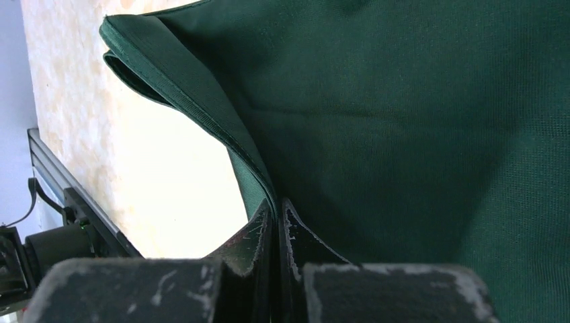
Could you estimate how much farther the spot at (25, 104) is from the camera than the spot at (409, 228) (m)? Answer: 0.388 m
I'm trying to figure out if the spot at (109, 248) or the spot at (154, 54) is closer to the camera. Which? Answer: the spot at (154, 54)
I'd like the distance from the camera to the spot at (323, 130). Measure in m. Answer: 0.133 m
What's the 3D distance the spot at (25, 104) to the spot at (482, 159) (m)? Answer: 0.673 m
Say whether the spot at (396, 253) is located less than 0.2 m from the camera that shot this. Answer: yes
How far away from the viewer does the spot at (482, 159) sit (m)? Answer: 0.097 m
